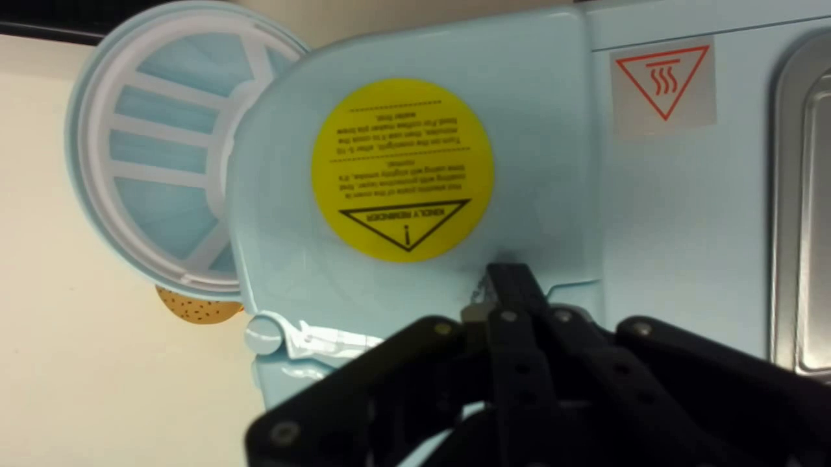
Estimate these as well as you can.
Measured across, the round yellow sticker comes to six centimetres.
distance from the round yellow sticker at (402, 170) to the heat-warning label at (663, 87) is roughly ten centimetres
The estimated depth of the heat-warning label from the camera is seventeen centimetres.
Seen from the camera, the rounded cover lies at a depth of seventeen centimetres.
